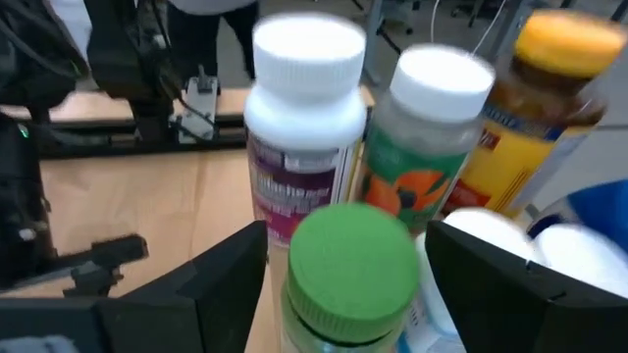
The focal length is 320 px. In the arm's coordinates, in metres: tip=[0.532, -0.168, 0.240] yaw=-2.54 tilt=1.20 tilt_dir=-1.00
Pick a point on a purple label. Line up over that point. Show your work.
Purple label: pixel (295, 187)
Spot straight below the gripper: (345, 231)
Offset right in the picture ≈ -0.019 m
Offset up in the picture ≈ 0.050 m
Picture right, in the arm's axes = (cos(yaw), sin(yaw)) = (cos(-2.54), sin(-2.54)) = (-0.824, -0.566)
Picture up, in the arm's axes = (-sin(yaw), cos(yaw)) = (0.566, -0.824)
Move = offset right × picture right + offset up × picture up = -0.019 × (-0.824, -0.566) + 0.050 × (0.566, -0.824) = (0.044, -0.030) m
New position = tip + move = (0.532, -0.168) + (0.044, -0.030) = (0.576, -0.198) m
Distance to move = √(0.044² + (-0.030)²) = 0.053 m
Already lined up (within 0.02 m)? 0.053 ≥ 0.02, so no
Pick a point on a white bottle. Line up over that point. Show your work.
White bottle: pixel (304, 107)
Spot straight below the gripper: (345, 231)
Offset right in the picture ≈ -0.016 m
Offset up in the picture ≈ 0.058 m
Picture right, in the arm's axes = (cos(yaw), sin(yaw)) = (cos(-2.54), sin(-2.54)) = (-0.824, -0.566)
Picture up, in the arm's axes = (-sin(yaw), cos(yaw)) = (0.566, -0.824)
Move = offset right × picture right + offset up × picture up = -0.016 × (-0.824, -0.566) + 0.058 × (0.566, -0.824) = (0.046, -0.039) m
New position = tip + move = (0.532, -0.168) + (0.046, -0.039) = (0.578, -0.207) m
Distance to move = √(0.046² + (-0.039)²) = 0.060 m
Already lined up (within 0.02 m)? 0.060 ≥ 0.02, so no
